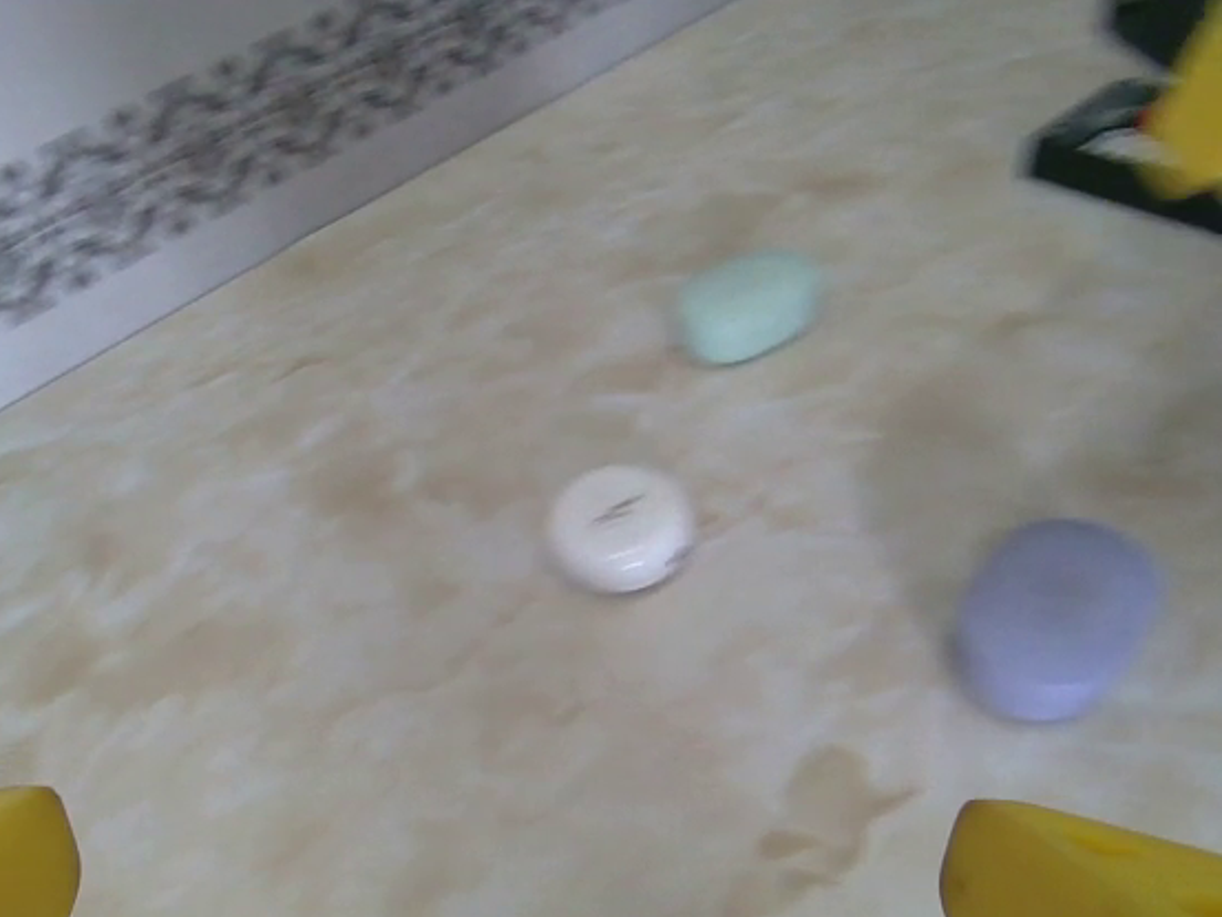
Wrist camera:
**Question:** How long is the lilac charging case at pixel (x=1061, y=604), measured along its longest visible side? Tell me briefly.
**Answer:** Around 5.9 centimeters, longest side.

